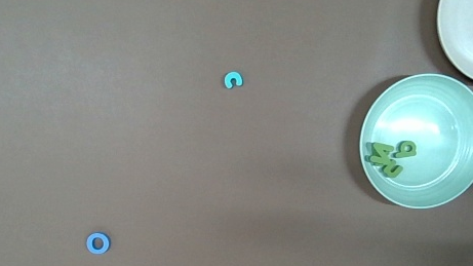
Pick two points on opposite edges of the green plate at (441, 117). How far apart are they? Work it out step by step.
Physical size ≈ 19.7 cm
Edge pixels: (424, 74), (424, 207)
Apparent size = 207 - 74 = 133 px
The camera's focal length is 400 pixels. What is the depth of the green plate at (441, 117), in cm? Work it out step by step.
Depth = focal length · physical size / apparent size = 400 · 19.7 / 133 = 59.2 cm
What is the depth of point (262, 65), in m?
0.577
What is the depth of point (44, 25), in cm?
55.2
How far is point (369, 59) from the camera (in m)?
0.585
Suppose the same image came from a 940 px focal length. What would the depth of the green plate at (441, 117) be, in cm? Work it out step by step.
Depth = focal length · physical size / apparent size = 940 · 19.7 / 133 = 139.2 cm
